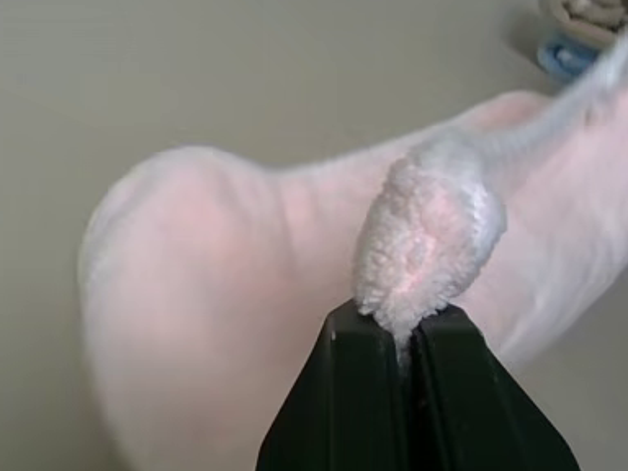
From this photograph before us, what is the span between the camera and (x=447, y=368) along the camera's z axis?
72 mm

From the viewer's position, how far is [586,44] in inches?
16.79

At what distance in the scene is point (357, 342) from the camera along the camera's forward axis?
2.98 inches

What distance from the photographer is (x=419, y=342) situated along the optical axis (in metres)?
0.08

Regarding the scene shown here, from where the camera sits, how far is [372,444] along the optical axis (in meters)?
0.06

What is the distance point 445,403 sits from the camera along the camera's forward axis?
0.221ft

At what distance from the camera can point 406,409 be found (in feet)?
0.24

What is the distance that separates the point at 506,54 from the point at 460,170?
402mm

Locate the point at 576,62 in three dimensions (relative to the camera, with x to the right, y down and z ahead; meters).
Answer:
(0.176, -0.116, 0.435)

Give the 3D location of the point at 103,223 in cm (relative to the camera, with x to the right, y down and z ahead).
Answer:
(-6.8, -0.4, 20.9)

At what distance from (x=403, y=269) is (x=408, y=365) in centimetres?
1.4

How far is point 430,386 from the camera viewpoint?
2.77 inches

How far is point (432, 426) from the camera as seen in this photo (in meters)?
0.07

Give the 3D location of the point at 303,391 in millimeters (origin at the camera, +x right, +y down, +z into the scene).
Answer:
(-1, 17, 71)
